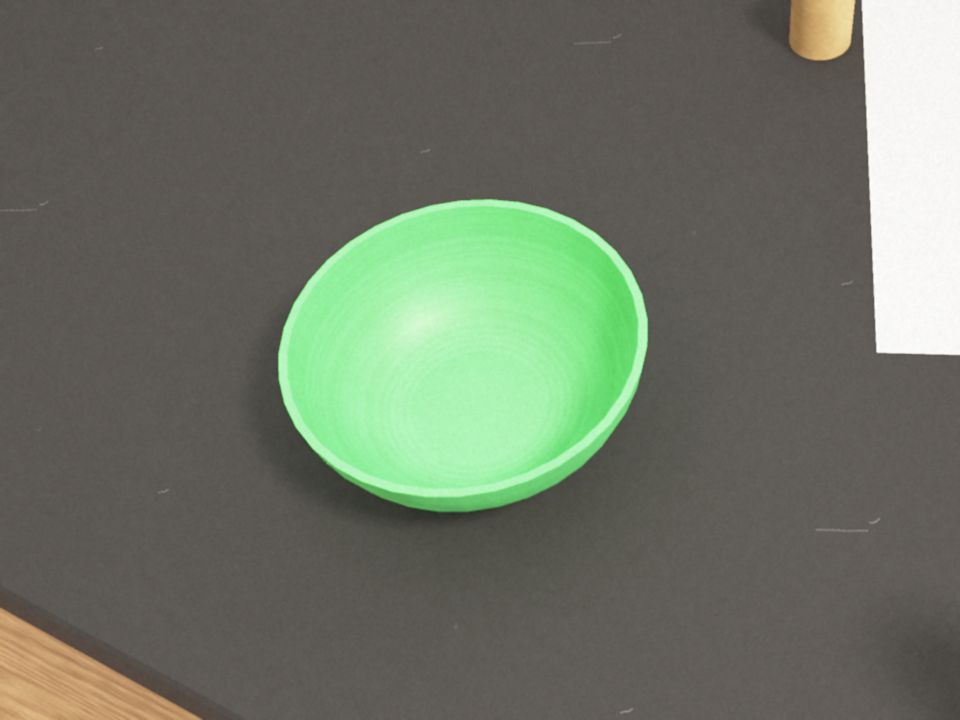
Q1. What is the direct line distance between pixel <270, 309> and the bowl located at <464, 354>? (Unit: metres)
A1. 0.090 m

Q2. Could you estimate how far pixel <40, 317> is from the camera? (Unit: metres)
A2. 0.581 m

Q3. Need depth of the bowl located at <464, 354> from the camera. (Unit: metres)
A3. 0.532 m

